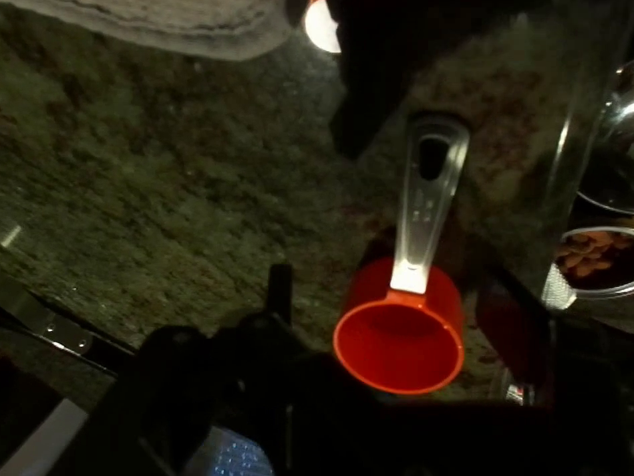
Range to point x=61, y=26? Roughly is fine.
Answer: Point x=61, y=26 sits about 16 centimeters away.
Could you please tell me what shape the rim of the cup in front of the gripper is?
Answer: Round
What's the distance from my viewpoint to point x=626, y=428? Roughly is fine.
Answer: It's 8 centimeters away.
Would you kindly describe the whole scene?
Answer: A red measuring cup with a metallic handle sits on a speckled stone-like surface, with dark gripper parts around it at the bottom of the view. A pale cloth lies at the upper left, and a round container holding brown pieces is partly visible at the right. The lighting is rather dim.
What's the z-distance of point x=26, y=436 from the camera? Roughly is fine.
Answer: Point x=26, y=436 sits about 117 centimeters away.
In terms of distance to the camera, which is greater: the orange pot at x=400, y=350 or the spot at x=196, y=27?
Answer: The orange pot lies farther out.
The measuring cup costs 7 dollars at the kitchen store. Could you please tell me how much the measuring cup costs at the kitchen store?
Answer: 7 dollars
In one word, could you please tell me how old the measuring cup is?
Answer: Unknown
